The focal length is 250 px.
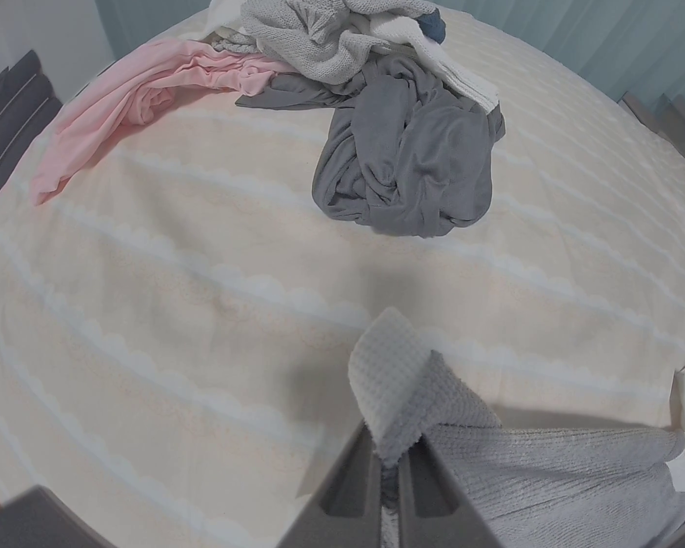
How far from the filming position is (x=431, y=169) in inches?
6.06

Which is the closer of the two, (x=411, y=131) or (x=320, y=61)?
(x=411, y=131)

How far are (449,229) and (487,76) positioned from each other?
0.381 meters

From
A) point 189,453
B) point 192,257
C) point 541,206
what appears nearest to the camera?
point 189,453

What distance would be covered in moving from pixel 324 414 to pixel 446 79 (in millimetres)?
279

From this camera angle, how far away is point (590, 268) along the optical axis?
18.3 centimetres

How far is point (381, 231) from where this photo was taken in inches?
7.29

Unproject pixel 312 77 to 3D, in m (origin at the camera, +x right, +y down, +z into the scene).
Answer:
(-0.035, -0.190, 0.212)

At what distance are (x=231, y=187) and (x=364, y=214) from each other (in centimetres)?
11.2

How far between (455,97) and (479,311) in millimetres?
181

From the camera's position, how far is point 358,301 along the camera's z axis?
0.164m

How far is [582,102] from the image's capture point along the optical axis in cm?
38.3

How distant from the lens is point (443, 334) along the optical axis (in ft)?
0.513

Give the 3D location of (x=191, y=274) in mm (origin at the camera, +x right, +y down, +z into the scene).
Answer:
(-107, 0, 168)

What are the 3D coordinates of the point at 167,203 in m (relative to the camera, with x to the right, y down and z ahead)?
(-0.148, -0.059, 0.192)

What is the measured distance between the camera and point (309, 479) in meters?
0.122

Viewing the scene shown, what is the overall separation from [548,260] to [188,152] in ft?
1.164

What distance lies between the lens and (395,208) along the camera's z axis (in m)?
0.163

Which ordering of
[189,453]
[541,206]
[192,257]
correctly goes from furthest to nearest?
1. [541,206]
2. [192,257]
3. [189,453]

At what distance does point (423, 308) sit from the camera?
163mm

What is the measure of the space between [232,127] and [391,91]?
6.42 inches

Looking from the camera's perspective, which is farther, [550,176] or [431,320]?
[550,176]

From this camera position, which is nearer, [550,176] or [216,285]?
[216,285]
